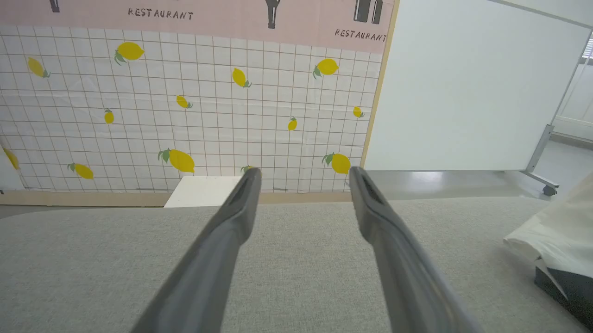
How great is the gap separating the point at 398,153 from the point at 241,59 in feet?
2.856

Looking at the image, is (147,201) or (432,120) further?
(432,120)

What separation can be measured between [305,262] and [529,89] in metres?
1.525

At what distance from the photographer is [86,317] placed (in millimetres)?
191

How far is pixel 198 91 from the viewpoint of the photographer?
28.86 inches

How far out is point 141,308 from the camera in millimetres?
204

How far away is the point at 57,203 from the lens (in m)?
0.831

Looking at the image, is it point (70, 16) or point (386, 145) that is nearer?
point (70, 16)

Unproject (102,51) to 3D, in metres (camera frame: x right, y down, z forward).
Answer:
(-0.568, -0.314, 0.645)

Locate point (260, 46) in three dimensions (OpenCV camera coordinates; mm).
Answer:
(-109, -348, 704)

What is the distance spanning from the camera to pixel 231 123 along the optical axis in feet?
2.599

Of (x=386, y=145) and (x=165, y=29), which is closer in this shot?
(x=165, y=29)

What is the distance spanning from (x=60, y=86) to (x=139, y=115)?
0.779 ft

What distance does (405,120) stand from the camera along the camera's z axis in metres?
1.084

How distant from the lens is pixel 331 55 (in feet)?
2.445

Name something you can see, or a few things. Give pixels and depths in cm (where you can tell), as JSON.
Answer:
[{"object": "lemon-print partition", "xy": [185, 116], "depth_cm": 76.0}, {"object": "garment", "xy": [561, 226]}]

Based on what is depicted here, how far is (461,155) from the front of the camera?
1.222 meters

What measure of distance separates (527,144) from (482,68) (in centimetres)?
62.5
